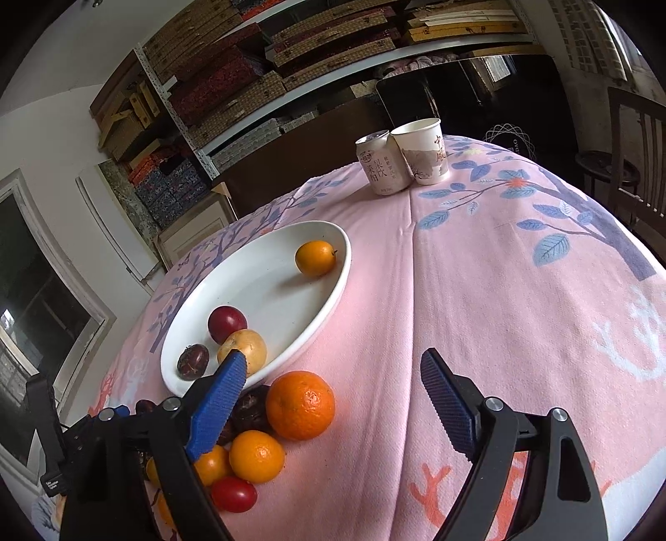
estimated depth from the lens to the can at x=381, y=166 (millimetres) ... 329
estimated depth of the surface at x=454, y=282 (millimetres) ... 182
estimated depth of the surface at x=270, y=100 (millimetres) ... 913
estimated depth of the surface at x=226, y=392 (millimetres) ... 87
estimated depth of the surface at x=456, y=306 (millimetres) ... 166
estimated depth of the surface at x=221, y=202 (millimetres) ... 1170
